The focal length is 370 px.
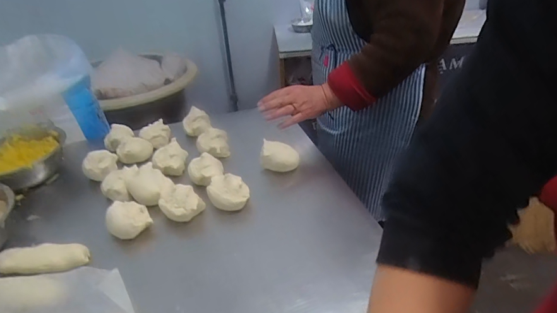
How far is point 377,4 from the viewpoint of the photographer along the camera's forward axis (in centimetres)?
78.4

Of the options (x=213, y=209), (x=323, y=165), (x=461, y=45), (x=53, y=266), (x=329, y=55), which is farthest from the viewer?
(x=461, y=45)

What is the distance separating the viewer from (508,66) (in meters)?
0.29

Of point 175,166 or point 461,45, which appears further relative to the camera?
point 461,45

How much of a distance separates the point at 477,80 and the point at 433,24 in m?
0.56

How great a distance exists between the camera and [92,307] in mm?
484

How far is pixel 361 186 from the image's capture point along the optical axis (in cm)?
105.7

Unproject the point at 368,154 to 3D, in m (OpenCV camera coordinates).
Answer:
(0.244, -0.006, 1.005)

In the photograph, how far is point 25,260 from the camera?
0.57 metres

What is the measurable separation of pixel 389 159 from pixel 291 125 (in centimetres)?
35.6

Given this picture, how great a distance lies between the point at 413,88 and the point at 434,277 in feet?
2.27

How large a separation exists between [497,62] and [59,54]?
101.5 cm

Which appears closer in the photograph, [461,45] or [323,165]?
[323,165]

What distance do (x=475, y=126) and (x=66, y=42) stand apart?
0.94m

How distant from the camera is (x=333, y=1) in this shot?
0.96m

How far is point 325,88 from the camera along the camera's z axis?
803 mm

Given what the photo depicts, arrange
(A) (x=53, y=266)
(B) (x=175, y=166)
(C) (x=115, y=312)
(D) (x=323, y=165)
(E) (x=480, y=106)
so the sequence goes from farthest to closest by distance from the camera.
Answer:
(D) (x=323, y=165)
(B) (x=175, y=166)
(A) (x=53, y=266)
(C) (x=115, y=312)
(E) (x=480, y=106)

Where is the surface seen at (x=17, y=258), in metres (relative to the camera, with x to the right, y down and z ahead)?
(-0.404, 0.158, 0.575)

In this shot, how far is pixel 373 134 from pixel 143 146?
0.57m

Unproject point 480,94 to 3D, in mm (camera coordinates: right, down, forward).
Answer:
(168, -51, 309)

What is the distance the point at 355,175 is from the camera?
1.04 m

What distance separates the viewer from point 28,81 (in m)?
1.07

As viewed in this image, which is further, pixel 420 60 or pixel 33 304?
pixel 420 60
